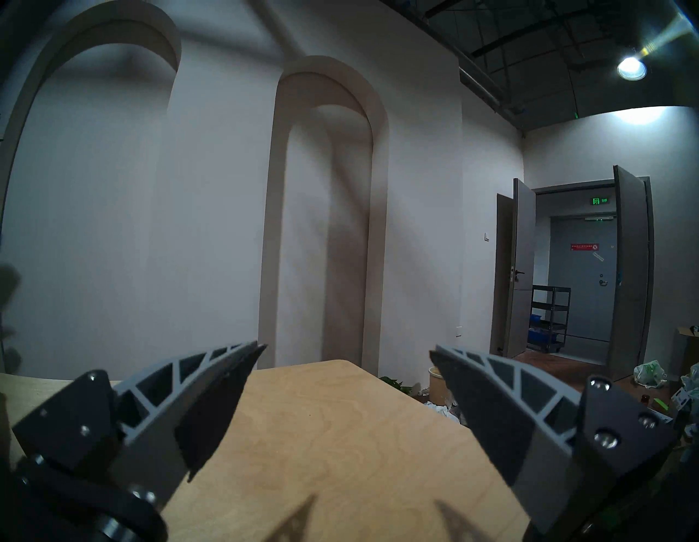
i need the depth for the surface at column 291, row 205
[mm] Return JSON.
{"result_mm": 1581}
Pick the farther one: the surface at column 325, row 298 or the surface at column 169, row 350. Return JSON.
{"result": "surface at column 325, row 298"}
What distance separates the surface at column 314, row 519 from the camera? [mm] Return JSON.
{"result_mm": 141}
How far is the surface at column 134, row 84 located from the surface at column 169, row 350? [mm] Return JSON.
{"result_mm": 1312}
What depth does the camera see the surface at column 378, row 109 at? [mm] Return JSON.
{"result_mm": 1778}
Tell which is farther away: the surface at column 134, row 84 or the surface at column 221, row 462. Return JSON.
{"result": "surface at column 134, row 84"}
